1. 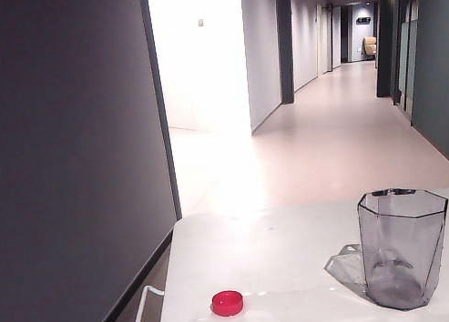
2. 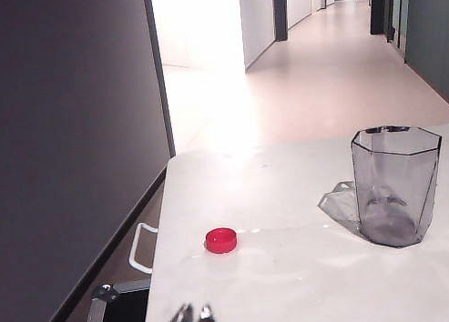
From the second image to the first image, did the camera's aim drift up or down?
Up.
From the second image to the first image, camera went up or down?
Up.
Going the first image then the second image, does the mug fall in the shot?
No.
